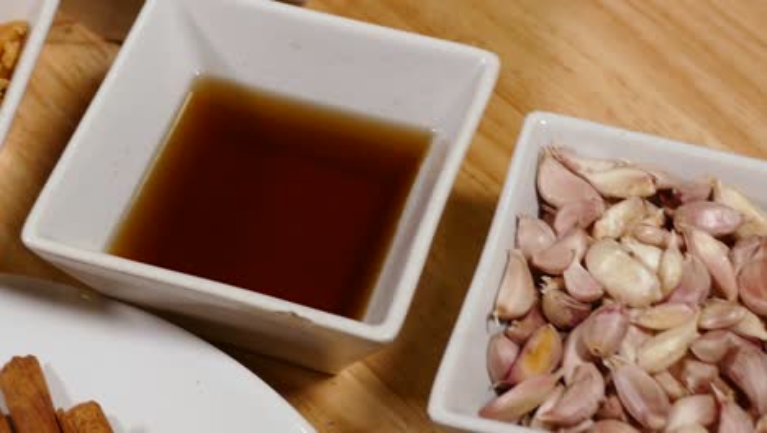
**Question:** I'm checking: the unpeeled garlic clove at (520, 399) further than 50in from the camera?
(1) No
(2) Yes
**Answer:** 1

**Question:** Give me the depth of the dark liquid in bowl.
(1) 22.3in
(2) 48.6in
(3) 106.0in
(4) 231.2in
**Answer:** 1

**Question:** the camera and the spot at (186, 71) more than 50in apart?
(1) No
(2) Yes
**Answer:** 1

**Question:** How far do you reckon the dark liquid in bowl at (272, 195) is from the spot at (97, 330)?
(1) 11.6in
(2) 2.9in
(3) 1.4in
(4) 5.8in
**Answer:** 2

**Question:** How far back from the lens is the spot at (97, 330)?
(1) 21.0in
(2) 33.2in
**Answer:** 1

**Question:** Estimate the real-world distance between the spot at (584, 169) and the unpeeled garlic clove at (520, 399).
(1) 3.0in
(2) 4.3in
**Answer:** 1

